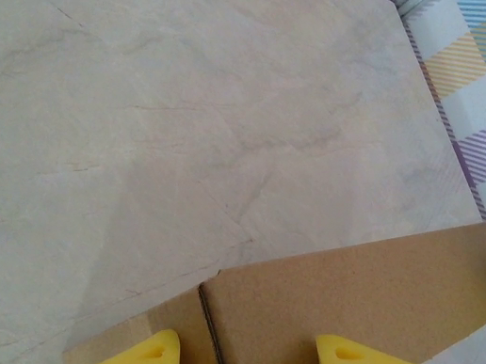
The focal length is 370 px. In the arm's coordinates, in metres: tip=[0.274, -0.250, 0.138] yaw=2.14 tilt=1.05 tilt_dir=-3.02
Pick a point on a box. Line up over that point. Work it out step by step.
Box: at (357, 292)
Spot straight below the gripper: (250, 357)
Gap right in the image ~ 0.032 m
Gap up in the image ~ 0.019 m
Image right, in the arm's axes = (cos(yaw), sin(yaw)) = (cos(2.14), sin(2.14)) = (-0.539, 0.842)
Image up, in the arm's axes = (-sin(yaw), cos(yaw)) = (-0.842, -0.539)
Move = gap right * image right + gap up * image up = 0.032 * (-0.539, 0.842) + 0.019 * (-0.842, -0.539) = (-0.033, 0.017) m
Goal = tip + move = (0.274, -0.250) + (-0.033, 0.017) = (0.241, -0.233) m
Length of the move = sqrt((-0.033)**2 + 0.017**2) = 0.037 m
Lined up before moving (within 0.02 m)? 0.037 >= 0.02, so no
